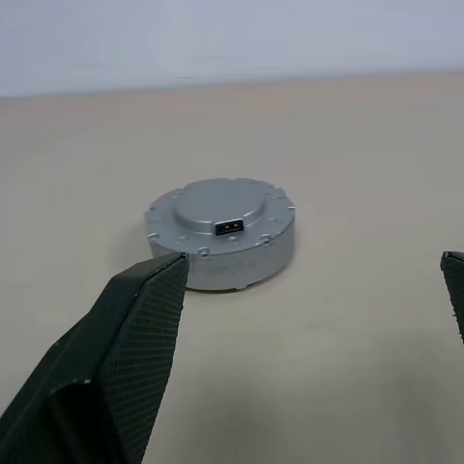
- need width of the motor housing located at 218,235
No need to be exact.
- ~8 cm
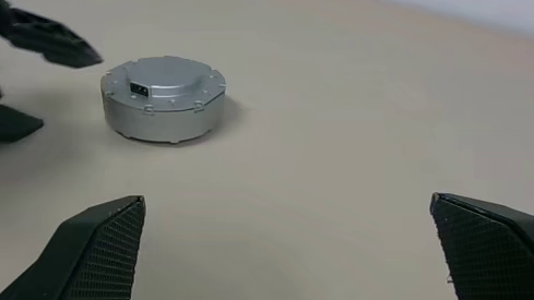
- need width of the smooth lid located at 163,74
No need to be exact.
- ~9 cm
